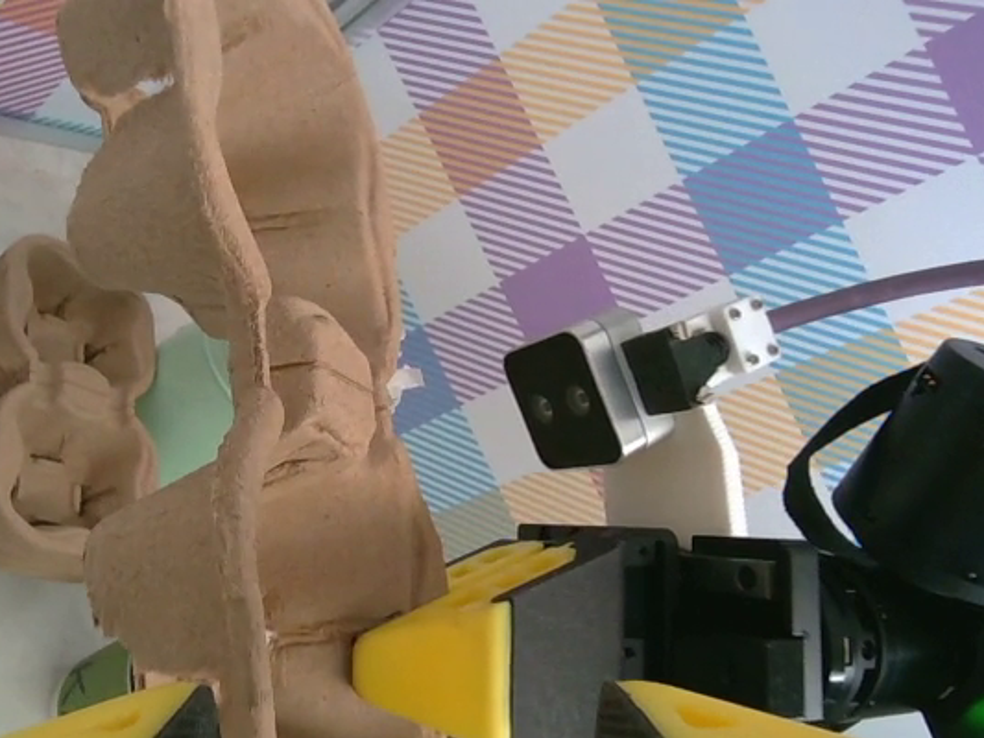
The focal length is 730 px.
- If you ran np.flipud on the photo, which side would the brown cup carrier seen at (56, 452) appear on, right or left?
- Left.
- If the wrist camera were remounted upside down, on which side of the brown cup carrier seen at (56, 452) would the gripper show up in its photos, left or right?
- Left.
